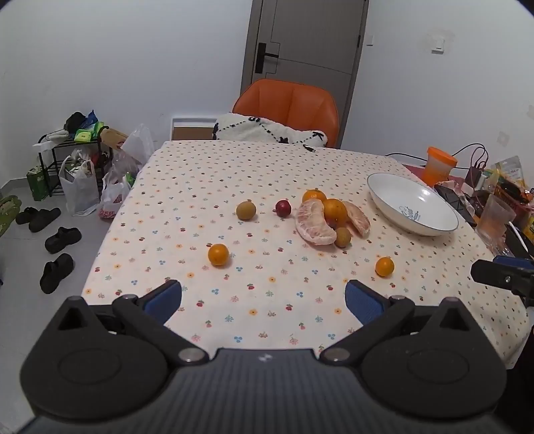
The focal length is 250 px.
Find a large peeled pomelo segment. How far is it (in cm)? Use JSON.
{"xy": [310, 222], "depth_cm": 33.4}
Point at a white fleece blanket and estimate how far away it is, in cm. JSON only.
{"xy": [230, 127], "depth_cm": 96.5}
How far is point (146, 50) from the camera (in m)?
1.285
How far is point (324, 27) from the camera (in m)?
1.394
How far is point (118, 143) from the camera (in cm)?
147.7
